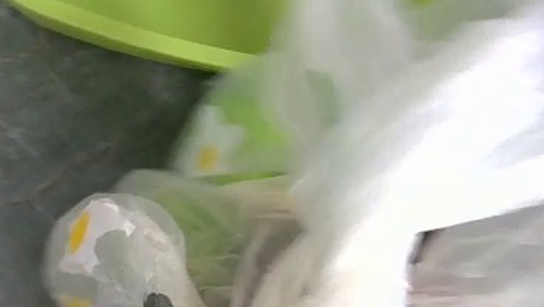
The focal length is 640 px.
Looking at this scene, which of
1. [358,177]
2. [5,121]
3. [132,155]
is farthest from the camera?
[132,155]

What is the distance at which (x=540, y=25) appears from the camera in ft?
0.546

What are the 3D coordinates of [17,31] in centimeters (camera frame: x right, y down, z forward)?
(-13.6, -6.6, 33.1)

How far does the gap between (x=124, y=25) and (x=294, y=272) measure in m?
0.165

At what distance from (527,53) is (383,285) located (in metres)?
0.063

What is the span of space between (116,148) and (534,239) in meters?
0.227

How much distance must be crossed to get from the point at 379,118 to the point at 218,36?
240mm

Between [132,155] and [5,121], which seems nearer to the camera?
[5,121]

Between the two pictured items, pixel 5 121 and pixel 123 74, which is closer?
pixel 5 121

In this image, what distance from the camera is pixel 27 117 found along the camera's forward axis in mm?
328

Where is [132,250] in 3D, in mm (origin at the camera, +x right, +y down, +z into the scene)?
(-32, 22, 141)

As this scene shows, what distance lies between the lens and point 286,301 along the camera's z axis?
15.1cm

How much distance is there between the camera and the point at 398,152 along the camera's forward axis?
0.152m

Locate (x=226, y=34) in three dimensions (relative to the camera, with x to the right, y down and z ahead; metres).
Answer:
(-0.028, -0.069, 0.385)

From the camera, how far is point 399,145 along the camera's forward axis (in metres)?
0.153

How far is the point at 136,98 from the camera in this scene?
357mm

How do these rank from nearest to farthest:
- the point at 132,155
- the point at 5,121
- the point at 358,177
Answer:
the point at 358,177
the point at 5,121
the point at 132,155

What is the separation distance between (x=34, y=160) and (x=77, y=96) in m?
0.042

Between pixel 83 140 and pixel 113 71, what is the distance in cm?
4.3

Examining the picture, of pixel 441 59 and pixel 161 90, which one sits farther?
pixel 161 90

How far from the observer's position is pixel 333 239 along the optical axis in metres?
0.151

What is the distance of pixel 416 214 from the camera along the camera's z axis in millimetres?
154

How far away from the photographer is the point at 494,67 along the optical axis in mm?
159
